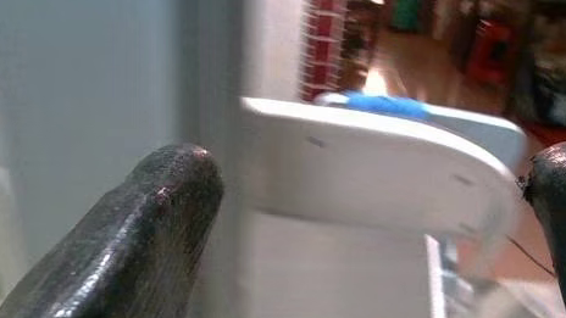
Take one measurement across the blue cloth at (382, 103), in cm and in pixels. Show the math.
True span ~ 13.4 cm
Edges: (348, 99), (427, 110)
Span in pixels = sqrt((427 - 348)**2 + (110 - 99)**2) = 80 px
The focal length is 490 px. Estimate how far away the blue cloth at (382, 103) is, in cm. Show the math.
Distance = focal length * true span / span in pixels = 490 * 13.4 / 80 = 82.1 cm
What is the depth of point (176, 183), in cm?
8.1
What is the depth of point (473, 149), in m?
0.441
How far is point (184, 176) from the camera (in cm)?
8.4
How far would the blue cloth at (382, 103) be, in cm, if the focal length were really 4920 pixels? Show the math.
Distance = focal length * true span / span in pixels = 4920 * 13.4 / 80 = 824.1 cm
